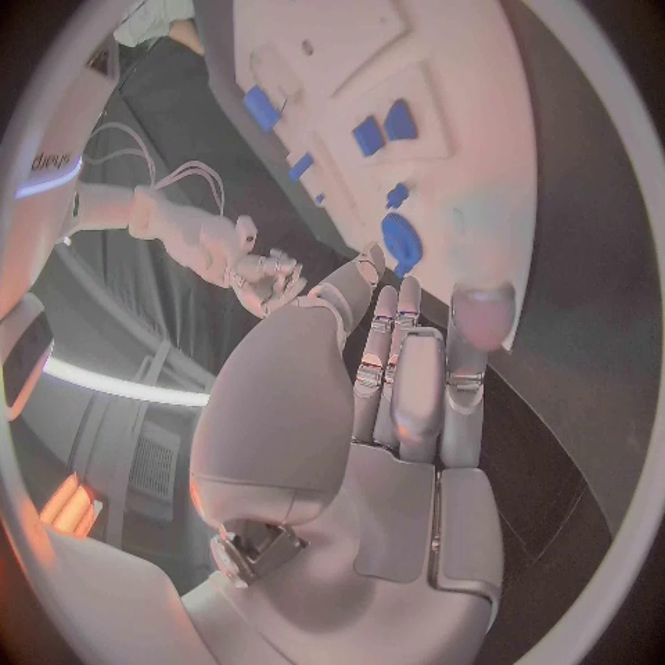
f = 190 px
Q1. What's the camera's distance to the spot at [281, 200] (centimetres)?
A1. Its depth is about 109.7cm.

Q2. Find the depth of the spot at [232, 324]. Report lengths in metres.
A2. It's roughly 1.384m from the lens.

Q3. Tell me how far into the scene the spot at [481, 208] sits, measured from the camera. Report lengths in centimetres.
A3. Around 9.3cm.

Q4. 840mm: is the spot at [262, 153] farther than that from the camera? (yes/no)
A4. No.

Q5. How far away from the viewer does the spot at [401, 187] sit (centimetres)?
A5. I'd say 13.6cm.

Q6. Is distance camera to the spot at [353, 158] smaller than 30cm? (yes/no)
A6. Yes.

